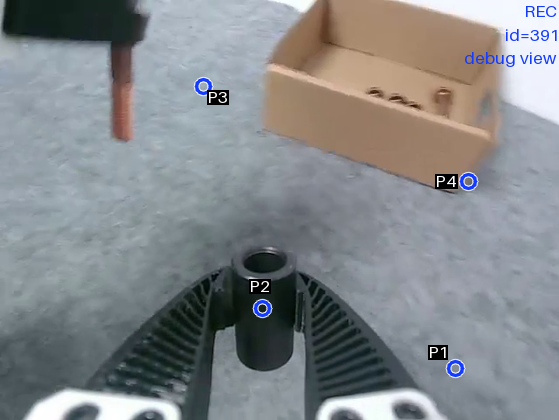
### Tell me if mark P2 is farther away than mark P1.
Nope

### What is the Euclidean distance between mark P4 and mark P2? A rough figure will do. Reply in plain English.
Somewhere around 0.30 m.

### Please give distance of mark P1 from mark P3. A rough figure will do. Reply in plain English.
My estimate is 0.34 m.

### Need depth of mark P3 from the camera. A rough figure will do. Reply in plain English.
About 0.41 m.

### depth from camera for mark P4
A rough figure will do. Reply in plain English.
Around 0.36 m.

